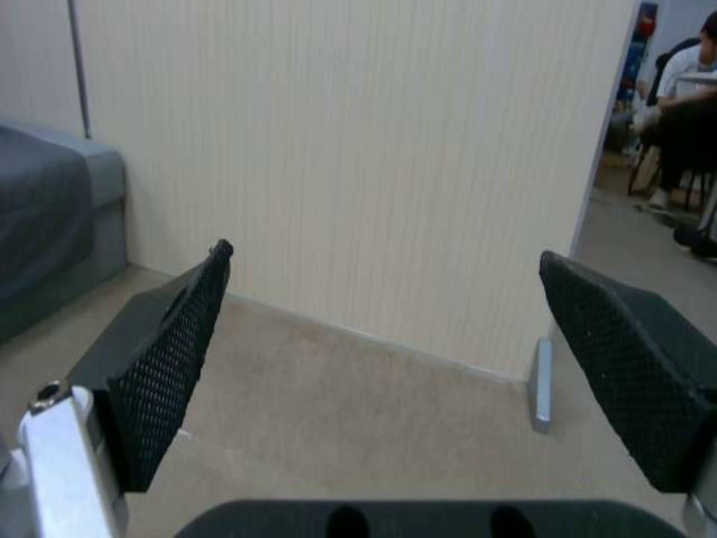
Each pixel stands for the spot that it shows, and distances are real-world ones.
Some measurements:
Pixel (x=137, y=356) lies at a distance from pixel (x=225, y=39) of about 98.8 centimetres.
Pixel (x=441, y=119) lies at a distance from pixel (x=254, y=342) of about 61.9 centimetres.
Pixel (x=211, y=267) lies at a distance from pixel (x=680, y=114) of about 376.4 centimetres.
From the viewpoint of this photo, pixel (x=680, y=114) is 278.8 centimetres away.
